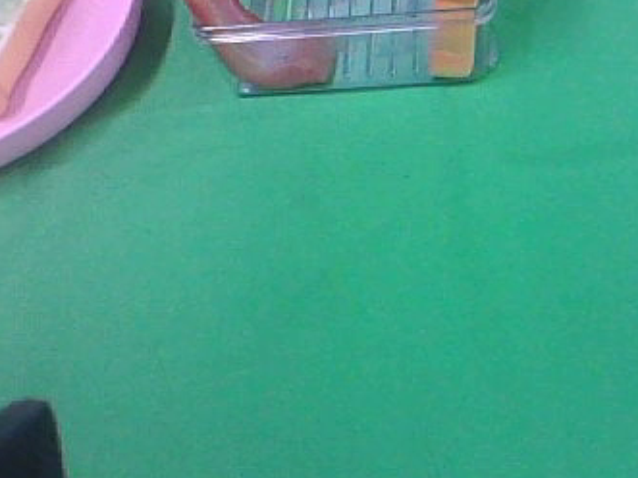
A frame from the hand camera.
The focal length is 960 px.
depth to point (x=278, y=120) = 17.0 in
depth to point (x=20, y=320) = 15.8 in
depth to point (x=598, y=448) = 12.8 in
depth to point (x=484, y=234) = 14.9 in
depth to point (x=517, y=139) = 15.7 in
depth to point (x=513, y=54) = 16.8 in
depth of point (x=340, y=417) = 13.8 in
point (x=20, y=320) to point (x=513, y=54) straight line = 9.4 in
